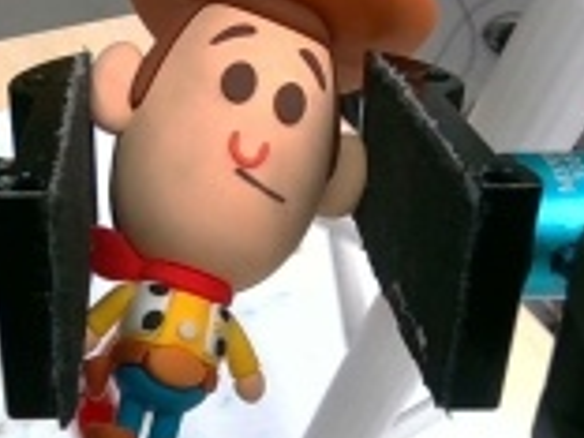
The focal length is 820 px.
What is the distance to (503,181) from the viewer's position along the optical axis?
87mm

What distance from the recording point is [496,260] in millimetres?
89

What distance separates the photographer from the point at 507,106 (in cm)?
15.6

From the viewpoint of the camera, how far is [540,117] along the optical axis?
0.153m

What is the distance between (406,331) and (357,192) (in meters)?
0.025

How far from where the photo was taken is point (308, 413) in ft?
1.211

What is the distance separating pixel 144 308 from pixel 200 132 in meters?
0.025

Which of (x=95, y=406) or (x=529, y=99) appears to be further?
(x=529, y=99)

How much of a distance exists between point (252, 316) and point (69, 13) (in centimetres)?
142.1

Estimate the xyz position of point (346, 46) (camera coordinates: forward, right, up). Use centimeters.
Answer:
(13.3, 0.8, 2.8)

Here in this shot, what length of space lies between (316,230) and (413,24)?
325mm

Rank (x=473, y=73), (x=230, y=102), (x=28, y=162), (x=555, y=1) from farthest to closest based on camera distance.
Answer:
(x=473, y=73)
(x=555, y=1)
(x=230, y=102)
(x=28, y=162)

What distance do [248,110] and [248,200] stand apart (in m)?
0.013

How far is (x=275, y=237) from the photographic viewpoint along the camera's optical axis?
11.3 centimetres

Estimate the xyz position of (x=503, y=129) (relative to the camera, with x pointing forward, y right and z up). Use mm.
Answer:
(158, 38, 17)

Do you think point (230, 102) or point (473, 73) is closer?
point (230, 102)

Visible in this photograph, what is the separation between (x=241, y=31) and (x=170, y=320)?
45mm

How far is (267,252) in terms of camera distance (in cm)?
11.3

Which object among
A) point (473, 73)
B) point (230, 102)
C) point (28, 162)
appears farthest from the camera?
point (473, 73)

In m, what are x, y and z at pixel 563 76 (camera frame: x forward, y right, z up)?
(0.148, 0.046, 0.025)

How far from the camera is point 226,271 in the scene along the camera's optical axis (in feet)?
0.360

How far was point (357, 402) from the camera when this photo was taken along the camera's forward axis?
22.7 centimetres

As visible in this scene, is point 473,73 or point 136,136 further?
point 473,73
